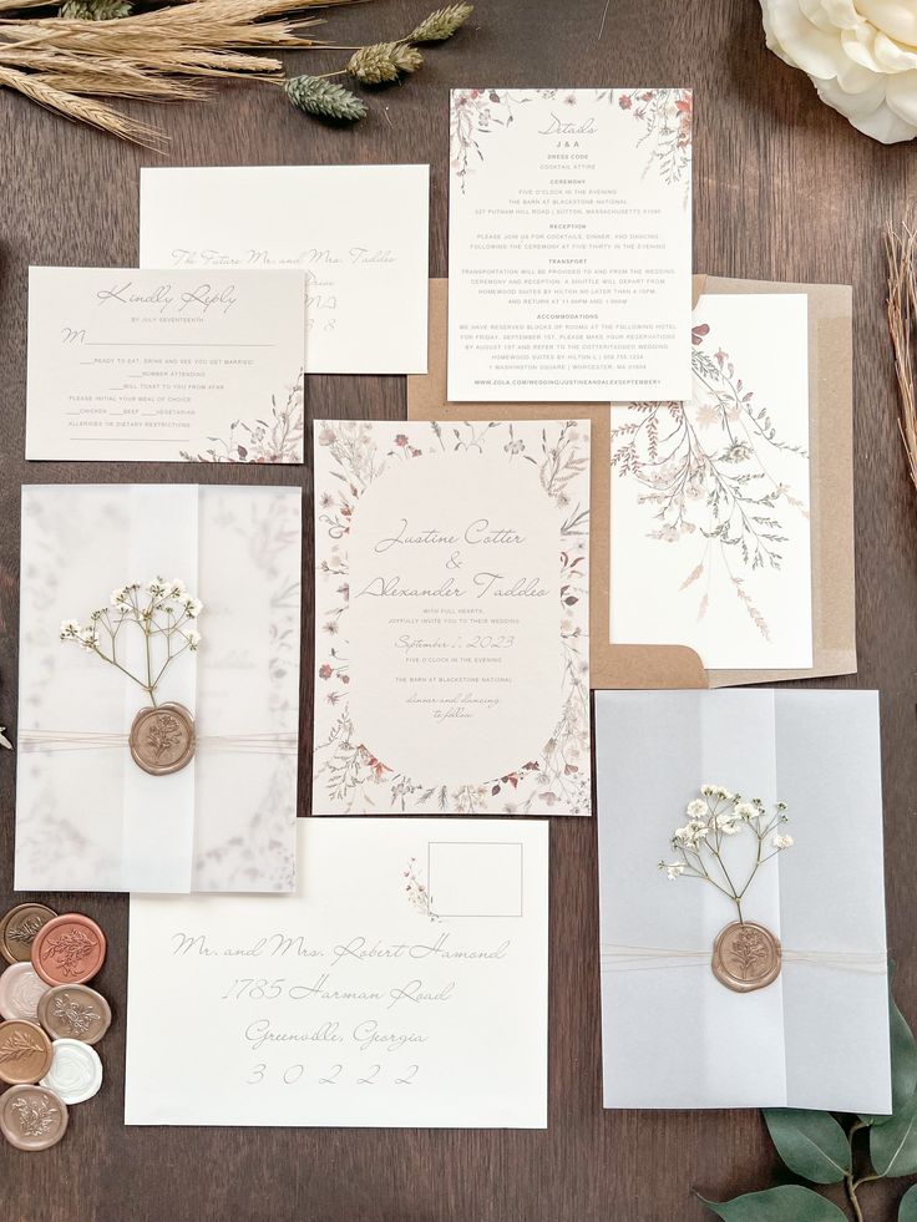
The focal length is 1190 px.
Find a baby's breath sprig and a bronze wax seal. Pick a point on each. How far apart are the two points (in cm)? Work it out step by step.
Baby's breath sprig: at (152, 620), depth ≈ 52.4 cm
Bronze wax seal: at (69, 949), depth ≈ 52.3 cm
Offset in the image plane ≈ 14.9 cm
Depth offset = 52.4 − 52.3 = 0.1 cm
Straight-line distance = √(offset in the image plane² + depth offset²) = √(14.9² + 0.1²) = 14.9 cm
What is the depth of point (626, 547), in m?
0.53
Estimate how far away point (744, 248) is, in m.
0.53
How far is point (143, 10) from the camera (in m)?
0.53
